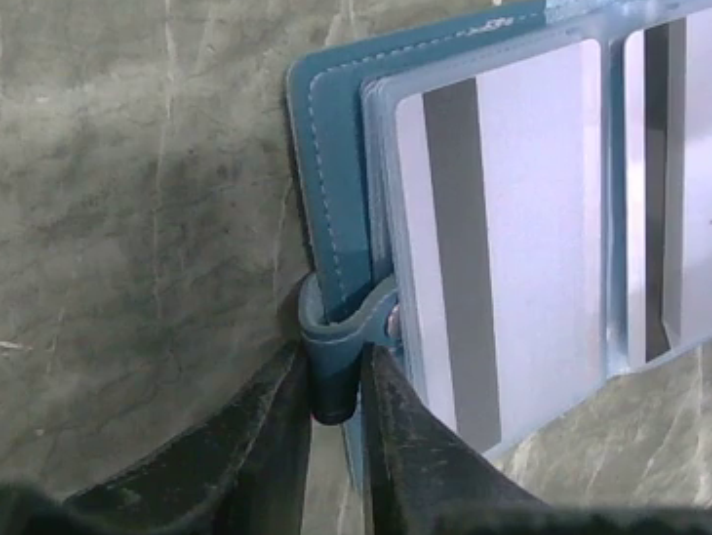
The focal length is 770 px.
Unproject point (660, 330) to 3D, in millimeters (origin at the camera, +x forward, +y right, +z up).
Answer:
(197, 79, -16)

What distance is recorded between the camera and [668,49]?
166mm

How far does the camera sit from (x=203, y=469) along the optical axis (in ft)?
0.278

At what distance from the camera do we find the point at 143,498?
0.075 metres

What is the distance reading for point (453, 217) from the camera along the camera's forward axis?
0.147 meters

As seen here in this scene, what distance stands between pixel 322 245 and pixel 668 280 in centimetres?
9.8

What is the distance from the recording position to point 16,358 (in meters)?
0.130

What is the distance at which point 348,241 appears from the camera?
5.65 inches

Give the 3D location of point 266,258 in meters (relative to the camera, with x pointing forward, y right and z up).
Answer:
(0.147, -0.017, 0.002)

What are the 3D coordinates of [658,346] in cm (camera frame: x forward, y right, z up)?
(19.8, 7.9, -2.1)

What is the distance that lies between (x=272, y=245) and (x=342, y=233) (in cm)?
1.4

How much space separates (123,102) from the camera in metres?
0.125

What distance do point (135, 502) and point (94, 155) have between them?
6.9cm

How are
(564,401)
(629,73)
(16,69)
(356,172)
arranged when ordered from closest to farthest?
1. (16,69)
2. (356,172)
3. (629,73)
4. (564,401)

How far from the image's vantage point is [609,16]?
15.9 cm

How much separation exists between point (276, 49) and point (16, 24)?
42mm

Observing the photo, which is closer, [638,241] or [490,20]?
[490,20]

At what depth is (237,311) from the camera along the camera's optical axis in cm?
14.7

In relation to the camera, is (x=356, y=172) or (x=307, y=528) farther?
(x=307, y=528)

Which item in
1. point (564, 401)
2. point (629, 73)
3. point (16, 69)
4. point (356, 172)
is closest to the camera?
point (16, 69)

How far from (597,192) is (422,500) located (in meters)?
0.111

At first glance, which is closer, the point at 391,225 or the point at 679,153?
the point at 391,225

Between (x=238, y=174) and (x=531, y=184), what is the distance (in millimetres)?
59
